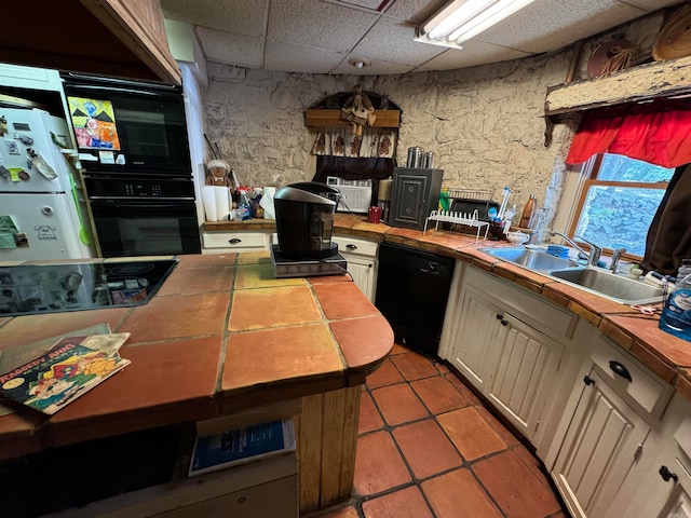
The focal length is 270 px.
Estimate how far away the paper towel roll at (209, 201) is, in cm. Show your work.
Edge pixels: (207, 185), (211, 221)
True span ≈ 29.5 cm
Span in pixels = sqrt((211 - 207)^2 + (221 - 185)^2) = 36 px
Depth = focal length * true span / span in pixels = 270 * 29.5 / 36 = 221.2 cm
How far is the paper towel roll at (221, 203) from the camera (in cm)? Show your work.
Edge pixels: (221, 186), (224, 220)
True span ≈ 28.3 cm
Span in pixels = sqrt((224 - 221)^2 + (220 - 186)^2) = 34 px
Depth = focal length * true span / span in pixels = 270 * 28.3 / 34 = 224.7 cm
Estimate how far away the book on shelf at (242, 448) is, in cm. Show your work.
Edge pixels: (191, 458), (294, 432)
True span ≈ 24.5 cm
Span in pixels = sqrt((294 - 191)^2 + (458 - 432)^2) = 106 px
Depth = focal length * true span / span in pixels = 270 * 24.5 / 106 = 62.4 cm
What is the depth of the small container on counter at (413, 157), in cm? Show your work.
Edge pixels: (414, 146), (414, 168)
True span ≈ 16.8 cm
Span in pixels = 168 - 146 = 22 px
Depth = focal length * true span / span in pixels = 270 * 16.8 / 22 = 206.2 cm
